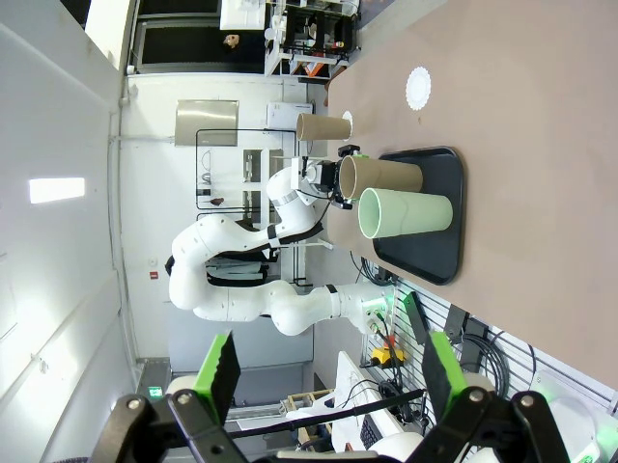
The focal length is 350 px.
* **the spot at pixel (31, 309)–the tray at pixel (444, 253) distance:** 9.0 ft
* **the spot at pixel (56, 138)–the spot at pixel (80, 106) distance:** 2.0 ft
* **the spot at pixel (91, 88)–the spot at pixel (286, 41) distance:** 7.0 ft
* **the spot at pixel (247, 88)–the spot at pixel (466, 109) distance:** 13.7 ft
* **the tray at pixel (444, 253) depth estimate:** 2.1 ft
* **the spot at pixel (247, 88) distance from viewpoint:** 13.7 ft
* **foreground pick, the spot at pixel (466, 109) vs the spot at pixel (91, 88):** the spot at pixel (466, 109)
